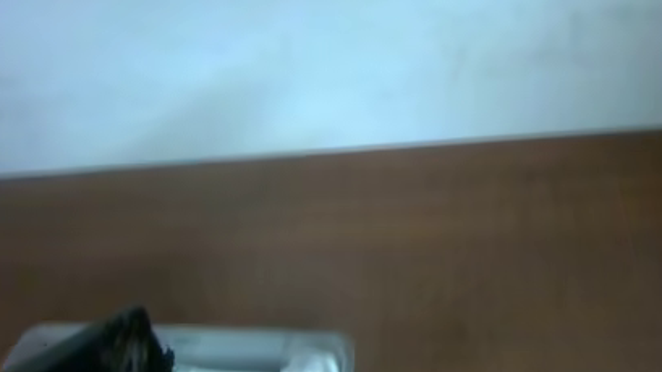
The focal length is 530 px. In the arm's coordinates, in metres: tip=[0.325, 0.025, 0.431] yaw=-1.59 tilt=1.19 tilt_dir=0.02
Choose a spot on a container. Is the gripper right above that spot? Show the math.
Container: pixel (250, 337)
Spot straight below the gripper: below the picture
Offset right in the picture ≈ -0.176 m
Offset up in the picture ≈ 0.155 m
Picture right, in the arm's axes = (cos(yaw), sin(yaw)) = (cos(-1.59), sin(-1.59)) = (-0.019, -1.000)
Picture up, in the arm's axes = (-sin(yaw), cos(yaw)) = (1.000, -0.019)
Move = offset right * picture right + offset up * picture up = -0.176 * (-0.019, -1.000) + 0.155 * (1.000, -0.019) = (0.158, 0.173) m
Target = tip + move = (0.325, 0.025) + (0.158, 0.173) = (0.483, 0.198) m
Distance to move = sqrt(0.158^2 + 0.173^2) = 0.234 m
Lined up (within 0.02 m)? 0.234 >= 0.02, so no
